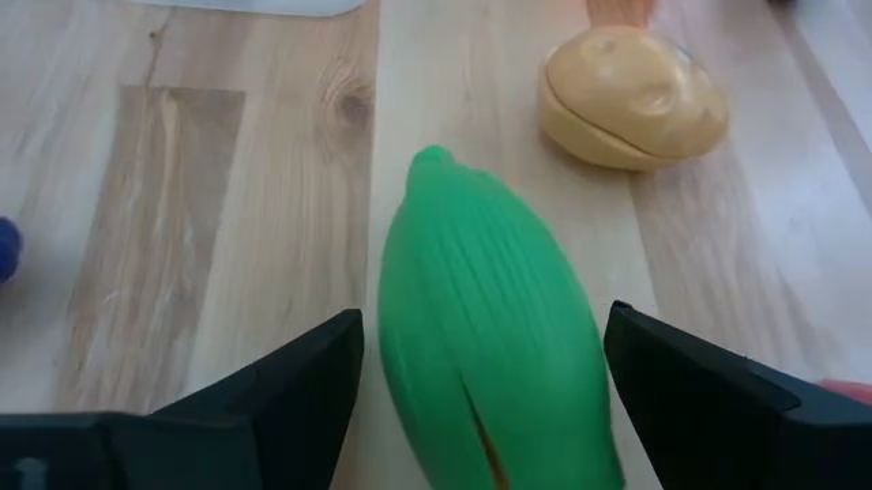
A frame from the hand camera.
### Is the green ribbed vegetable less than 2 in from the gripper's fingertips?
yes

